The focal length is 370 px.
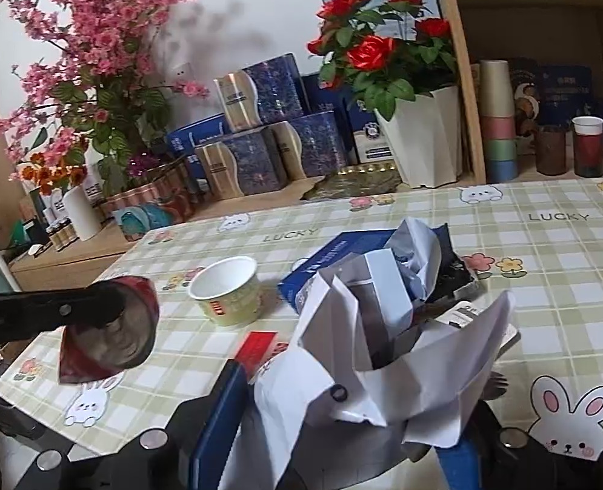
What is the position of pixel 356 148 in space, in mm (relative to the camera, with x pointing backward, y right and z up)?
(-945, 138, 251)

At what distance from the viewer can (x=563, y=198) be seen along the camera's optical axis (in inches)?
18.39

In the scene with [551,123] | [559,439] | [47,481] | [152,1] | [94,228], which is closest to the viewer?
[47,481]

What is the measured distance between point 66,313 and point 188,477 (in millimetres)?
141

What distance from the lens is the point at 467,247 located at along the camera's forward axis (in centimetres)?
43.0

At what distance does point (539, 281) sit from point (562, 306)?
48 mm

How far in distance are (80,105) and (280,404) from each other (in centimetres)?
126.4

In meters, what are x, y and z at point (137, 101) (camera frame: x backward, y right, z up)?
(-1.063, -0.535, 0.467)

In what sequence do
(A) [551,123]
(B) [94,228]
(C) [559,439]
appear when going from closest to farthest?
(C) [559,439] → (A) [551,123] → (B) [94,228]

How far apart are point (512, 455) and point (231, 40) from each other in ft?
3.88

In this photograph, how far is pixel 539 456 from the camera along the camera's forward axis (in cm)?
5.8

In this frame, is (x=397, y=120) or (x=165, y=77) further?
(x=165, y=77)

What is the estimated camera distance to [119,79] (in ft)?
3.21

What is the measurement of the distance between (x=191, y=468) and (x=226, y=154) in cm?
95.7

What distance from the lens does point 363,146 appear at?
0.93m

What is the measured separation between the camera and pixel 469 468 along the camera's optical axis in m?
0.06

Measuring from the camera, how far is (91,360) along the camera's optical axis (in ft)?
0.60

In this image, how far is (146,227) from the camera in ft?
3.13

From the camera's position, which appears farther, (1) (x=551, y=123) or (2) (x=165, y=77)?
(2) (x=165, y=77)

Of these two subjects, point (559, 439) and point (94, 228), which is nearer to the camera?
point (559, 439)

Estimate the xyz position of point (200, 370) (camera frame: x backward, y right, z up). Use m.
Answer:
(-0.368, -0.109, -0.130)

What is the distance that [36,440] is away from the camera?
0.83m

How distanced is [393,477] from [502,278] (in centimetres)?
24.6
